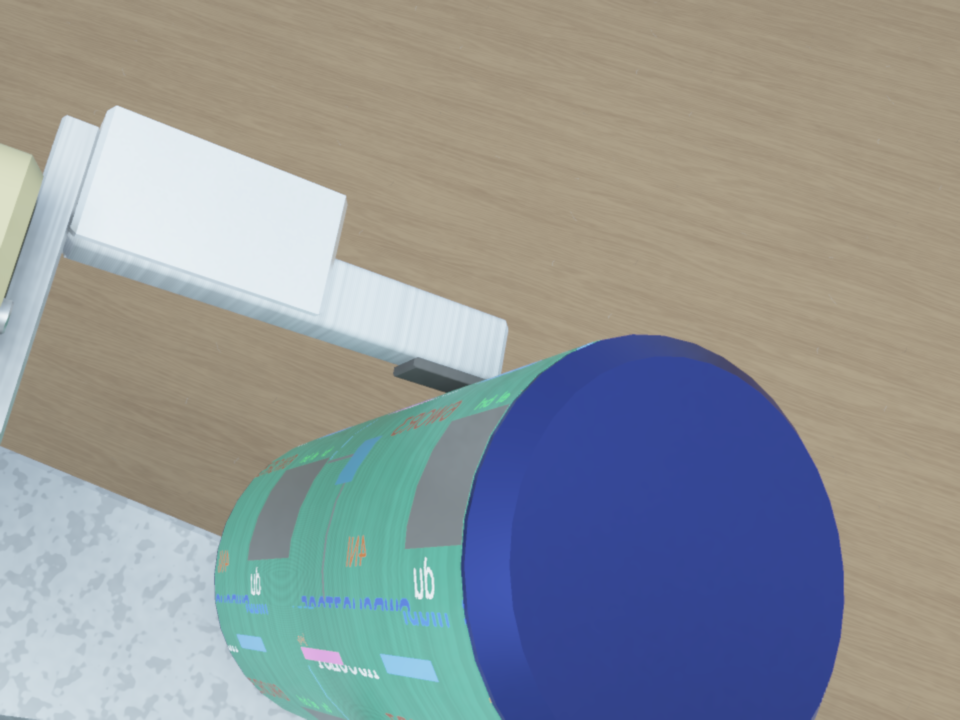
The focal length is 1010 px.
Operator: Is the gap between the camera and the point at (249,255) smaller than 0.089 meters?
Robot: no
Operator: Given 0.08 meters, is the can at (545,552) nearer the camera than that?
Robot: no
Operator: Is the point at (713,50) in front of the point at (145,486), as seen from the camera?
Robot: no
Operator: Judging from the image, how far is the can at (545,552) from the point at (145,486), in m? Tell me briefly.
Robot: 1.080 meters or so.
Operator: The point at (249,255) is how far from the point at (696,334), in m? Tell me briefly.
Robot: About 1.070 meters apart.
Operator: how far is the point at (523,445) from the point at (713,50) in real life
Report lengths in m. Answer in a sentence.
Robot: They're about 1.380 meters apart.
Operator: Does the point at (844,260) fall at a range of less than 0.5 meters from the camera?
Robot: no
